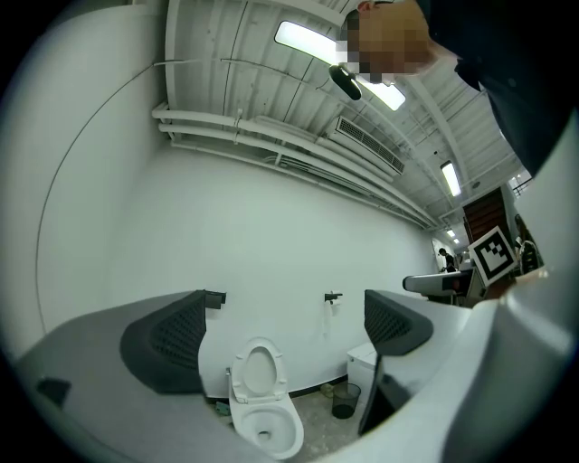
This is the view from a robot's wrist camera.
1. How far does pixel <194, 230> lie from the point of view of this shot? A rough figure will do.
1.1 meters.
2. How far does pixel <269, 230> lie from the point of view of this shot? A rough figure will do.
1.3 meters.
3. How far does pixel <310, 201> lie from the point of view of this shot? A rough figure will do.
1.7 meters.
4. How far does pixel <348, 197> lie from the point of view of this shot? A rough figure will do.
2.0 meters.
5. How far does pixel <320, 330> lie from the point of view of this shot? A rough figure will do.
1.2 meters.
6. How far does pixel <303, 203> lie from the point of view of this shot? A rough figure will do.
1.6 meters.
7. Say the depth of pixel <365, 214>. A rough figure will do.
2.1 meters.
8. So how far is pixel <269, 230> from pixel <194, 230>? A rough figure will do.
0.7 meters.
